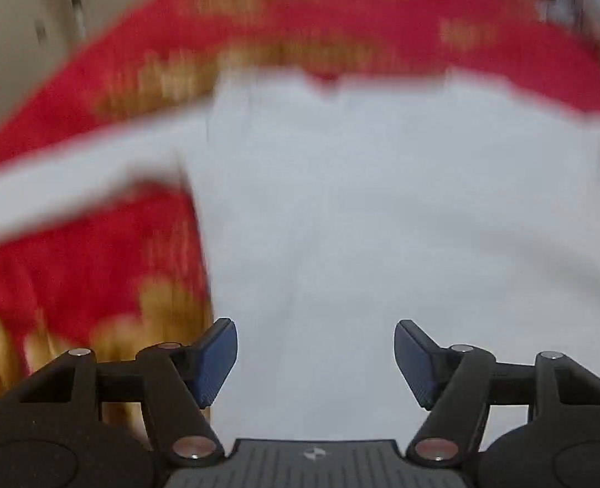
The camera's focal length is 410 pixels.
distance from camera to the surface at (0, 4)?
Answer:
It's roughly 124.5 cm from the lens.
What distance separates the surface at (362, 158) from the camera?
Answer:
It's about 36.5 cm away.
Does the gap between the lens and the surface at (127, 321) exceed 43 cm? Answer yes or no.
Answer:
No
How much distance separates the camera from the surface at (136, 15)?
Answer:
Estimated at 95.8 cm.
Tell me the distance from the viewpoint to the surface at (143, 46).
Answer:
Its depth is about 71.1 cm.
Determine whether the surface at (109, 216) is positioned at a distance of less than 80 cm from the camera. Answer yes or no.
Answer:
Yes
